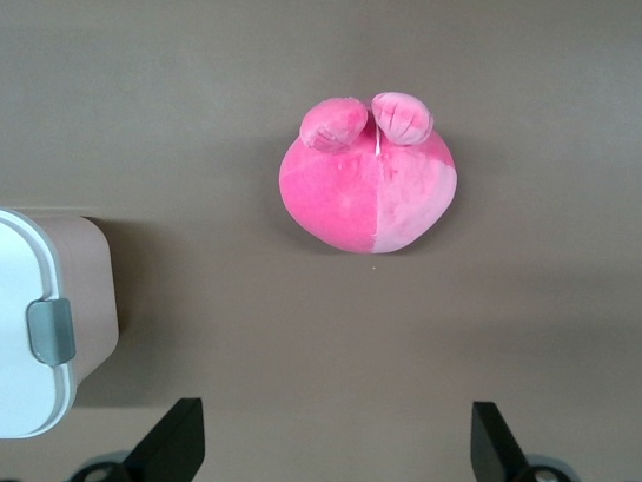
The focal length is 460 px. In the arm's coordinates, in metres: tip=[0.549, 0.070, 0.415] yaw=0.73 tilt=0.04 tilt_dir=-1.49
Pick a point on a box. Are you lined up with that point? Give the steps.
Box: pixel (54, 301)
Spot straight below the gripper: (369, 244)
Offset right in the image ≈ -0.302 m
Offset up in the image ≈ -0.029 m
Image right, in the arm's axes = (cos(yaw), sin(yaw)) = (cos(0.73), sin(0.73)) = (0.745, 0.667)
Image up, in the arm's axes = (-sin(yaw), cos(yaw)) = (-0.667, 0.745)
Move = offset right * image right + offset up * image up = -0.302 * (0.745, 0.667) + (-0.029) * (-0.667, 0.745) = (-0.206, -0.223) m
New position = tip + move = (0.549, 0.070) + (-0.206, -0.223) = (0.343, -0.153) m
Length of the move = sqrt((-0.206)^2 + (-0.223)^2) = 0.304 m
Lined up (within 0.02 m)? 0.304 >= 0.02, so no
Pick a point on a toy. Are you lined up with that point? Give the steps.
Toy: pixel (368, 173)
Spot straight below the gripper: (369, 244)
Offset right in the image ≈ 0.004 m
Offset up in the image ≈ 0.087 m
Image right, in the arm's axes = (cos(yaw), sin(yaw)) = (cos(0.73), sin(0.73)) = (0.745, 0.667)
Image up, in the arm's axes = (-sin(yaw), cos(yaw)) = (-0.667, 0.745)
Move = offset right * image right + offset up * image up = 0.004 * (0.745, 0.667) + 0.087 * (-0.667, 0.745) = (-0.055, 0.067) m
New position = tip + move = (0.549, 0.070) + (-0.055, 0.067) = (0.494, 0.137) m
Length of the move = sqrt((-0.055)^2 + 0.067^2) = 0.087 m
Lined up (within 0.02 m)? 0.087 >= 0.02, so no
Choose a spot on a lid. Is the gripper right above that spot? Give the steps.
Lid: pixel (33, 332)
Spot straight below the gripper: (369, 244)
Offset right in the image ≈ -0.322 m
Offset up in the image ≈ -0.059 m
Image right, in the arm's axes = (cos(yaw), sin(yaw)) = (cos(0.73), sin(0.73)) = (0.745, 0.667)
Image up, in the arm's axes = (-sin(yaw), cos(yaw)) = (-0.667, 0.745)
Move = offset right * image right + offset up * image up = -0.322 * (0.745, 0.667) + (-0.059) * (-0.667, 0.745) = (-0.201, -0.259) m
New position = tip + move = (0.549, 0.070) + (-0.201, -0.259) = (0.348, -0.189) m
Length of the move = sqrt((-0.201)^2 + (-0.259)^2) = 0.328 m
Lined up (within 0.02 m)? 0.328 >= 0.02, so no
